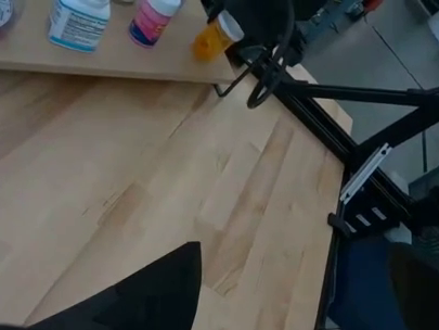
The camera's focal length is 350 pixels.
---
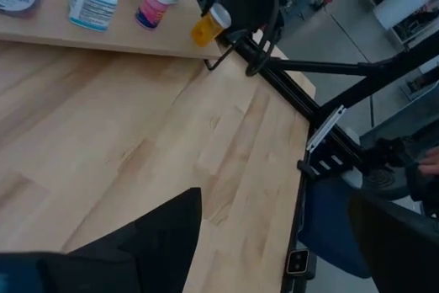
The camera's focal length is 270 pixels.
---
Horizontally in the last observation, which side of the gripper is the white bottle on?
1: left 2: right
1
